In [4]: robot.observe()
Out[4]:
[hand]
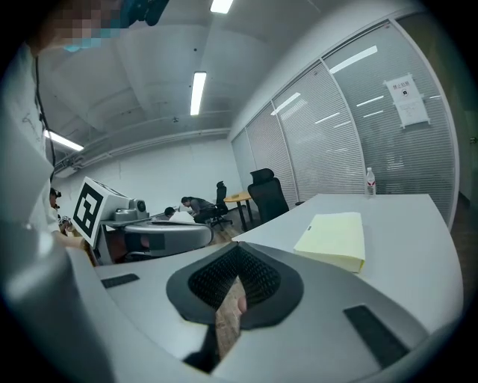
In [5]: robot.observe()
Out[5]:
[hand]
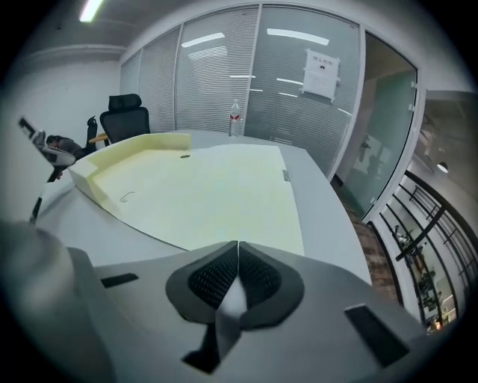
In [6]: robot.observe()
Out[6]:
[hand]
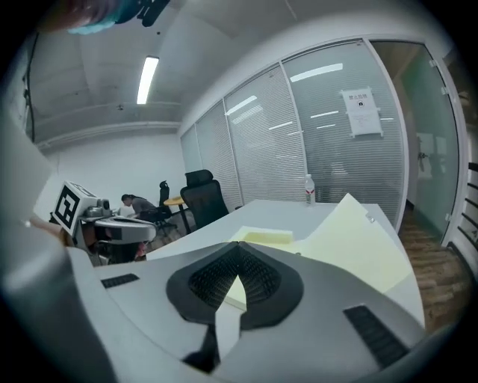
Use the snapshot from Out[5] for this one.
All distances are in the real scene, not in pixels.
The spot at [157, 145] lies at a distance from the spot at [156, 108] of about 6.1 feet.
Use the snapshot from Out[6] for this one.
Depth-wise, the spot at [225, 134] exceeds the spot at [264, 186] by 0.8 feet.
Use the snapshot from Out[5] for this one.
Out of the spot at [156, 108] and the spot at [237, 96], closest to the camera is the spot at [237, 96].
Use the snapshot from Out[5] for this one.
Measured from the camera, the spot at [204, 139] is 1.8 feet away.
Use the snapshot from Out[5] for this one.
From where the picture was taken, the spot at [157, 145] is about 1.1 feet away.
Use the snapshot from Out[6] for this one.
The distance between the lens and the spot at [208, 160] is 7.9 feet.
